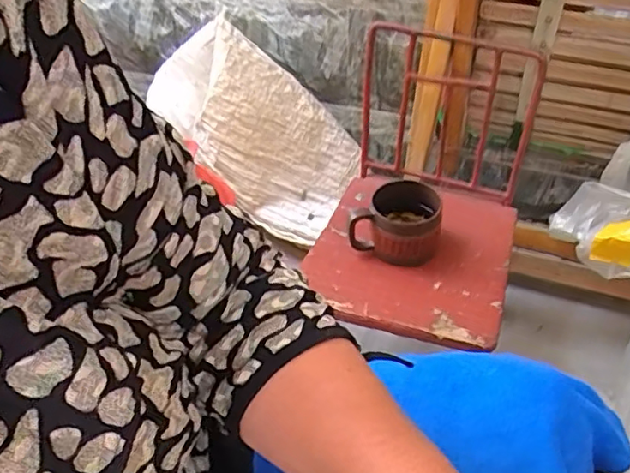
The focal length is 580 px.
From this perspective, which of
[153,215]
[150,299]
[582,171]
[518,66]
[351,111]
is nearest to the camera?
[153,215]

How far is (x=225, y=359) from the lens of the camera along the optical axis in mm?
290

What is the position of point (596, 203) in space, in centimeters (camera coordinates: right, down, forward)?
(42.9, -4.9, 85.0)

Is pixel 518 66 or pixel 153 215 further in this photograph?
pixel 518 66

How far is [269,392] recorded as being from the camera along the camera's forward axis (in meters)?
0.272

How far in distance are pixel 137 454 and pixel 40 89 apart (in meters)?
0.123

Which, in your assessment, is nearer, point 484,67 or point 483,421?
point 483,421

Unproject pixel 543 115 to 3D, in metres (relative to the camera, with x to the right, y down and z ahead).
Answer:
(0.391, -0.204, 0.969)

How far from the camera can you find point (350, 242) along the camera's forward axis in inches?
32.56

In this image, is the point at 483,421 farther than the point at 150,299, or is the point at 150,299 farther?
the point at 483,421

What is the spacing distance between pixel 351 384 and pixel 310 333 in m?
0.035

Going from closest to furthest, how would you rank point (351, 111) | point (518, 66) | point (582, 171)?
point (518, 66) < point (582, 171) < point (351, 111)

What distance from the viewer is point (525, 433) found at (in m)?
0.375

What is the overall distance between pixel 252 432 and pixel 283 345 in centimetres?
5.0

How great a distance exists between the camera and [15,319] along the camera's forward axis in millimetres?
171

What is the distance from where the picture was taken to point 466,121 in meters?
1.026

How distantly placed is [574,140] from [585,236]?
0.233 metres

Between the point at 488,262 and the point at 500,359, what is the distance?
0.389 metres

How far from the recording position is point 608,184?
2.902 feet

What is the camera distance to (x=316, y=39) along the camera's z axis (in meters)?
1.145

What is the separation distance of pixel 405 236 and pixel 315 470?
529mm

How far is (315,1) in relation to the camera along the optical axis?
1.096m

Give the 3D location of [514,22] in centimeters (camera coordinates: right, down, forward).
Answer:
(29.8, -31.2, 85.4)
